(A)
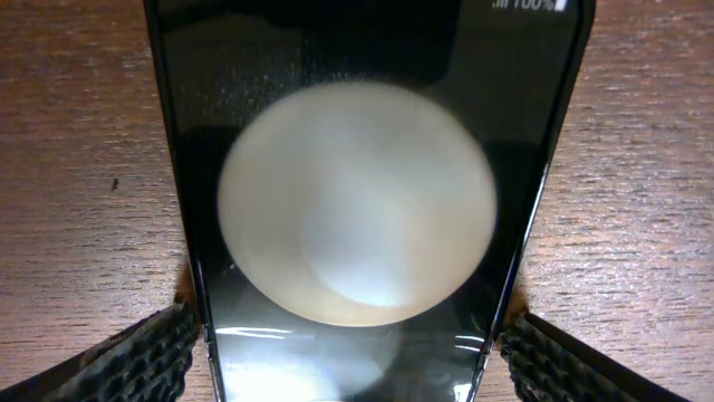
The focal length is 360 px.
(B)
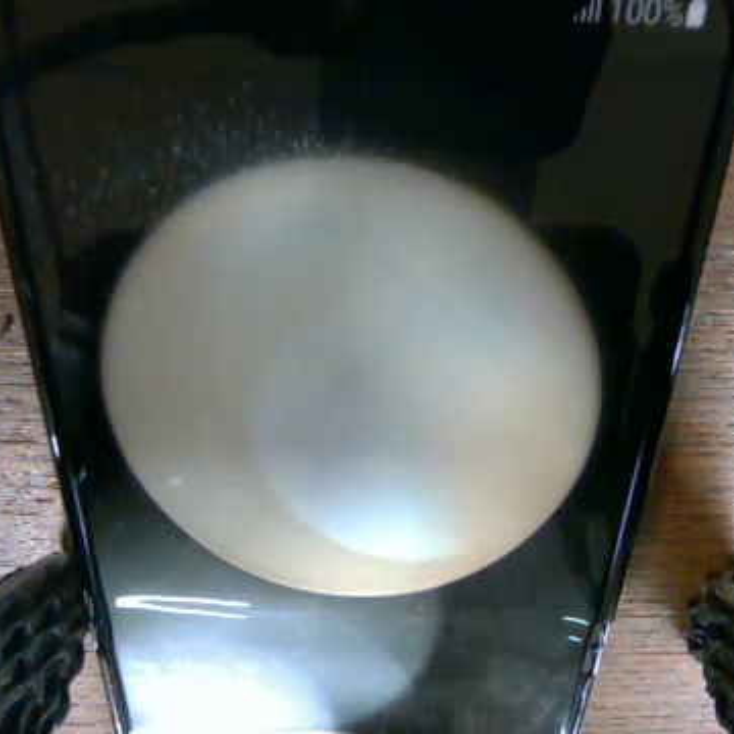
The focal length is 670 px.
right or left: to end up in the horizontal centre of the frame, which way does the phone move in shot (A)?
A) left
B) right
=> A
